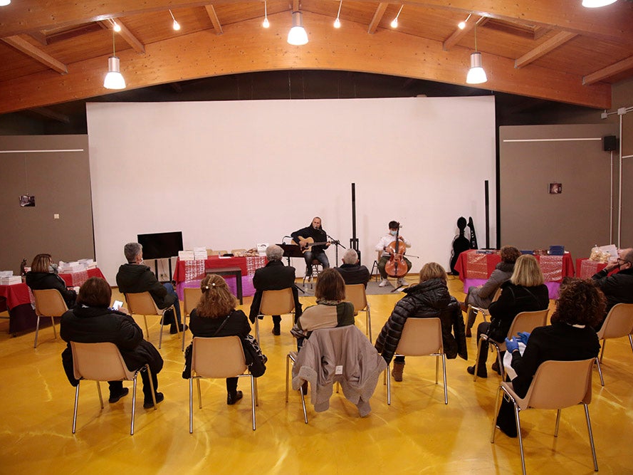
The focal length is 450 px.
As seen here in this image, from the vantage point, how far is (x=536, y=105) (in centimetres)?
1042

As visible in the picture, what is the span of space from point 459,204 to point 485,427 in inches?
262

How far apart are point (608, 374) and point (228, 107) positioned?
748 cm

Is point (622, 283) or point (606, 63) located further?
point (606, 63)

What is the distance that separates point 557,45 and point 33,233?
9340 millimetres

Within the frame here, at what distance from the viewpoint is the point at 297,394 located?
12.2ft

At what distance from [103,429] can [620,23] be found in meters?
7.06

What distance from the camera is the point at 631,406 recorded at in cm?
340

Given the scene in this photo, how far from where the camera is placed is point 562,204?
28.6ft

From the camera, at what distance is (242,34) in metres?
7.77

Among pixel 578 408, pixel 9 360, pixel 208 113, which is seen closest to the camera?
pixel 578 408

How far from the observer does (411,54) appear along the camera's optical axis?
801 centimetres

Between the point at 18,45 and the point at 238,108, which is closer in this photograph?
the point at 18,45

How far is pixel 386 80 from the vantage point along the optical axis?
32.6ft

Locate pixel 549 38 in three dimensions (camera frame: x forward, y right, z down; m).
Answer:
(6.98, 3.60, -3.08)

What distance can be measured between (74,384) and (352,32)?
7034 mm

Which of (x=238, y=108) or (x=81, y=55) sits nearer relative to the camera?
(x=81, y=55)

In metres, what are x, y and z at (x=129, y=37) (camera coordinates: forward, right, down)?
(7.00, -2.88, -3.09)

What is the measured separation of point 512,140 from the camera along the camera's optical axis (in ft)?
28.4

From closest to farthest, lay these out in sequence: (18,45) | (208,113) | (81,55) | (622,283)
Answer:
1. (622,283)
2. (18,45)
3. (81,55)
4. (208,113)

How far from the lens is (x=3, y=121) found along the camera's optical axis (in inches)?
360

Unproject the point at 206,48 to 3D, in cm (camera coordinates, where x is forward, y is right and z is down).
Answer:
(777, -189, -325)

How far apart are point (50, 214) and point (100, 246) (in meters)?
1.01
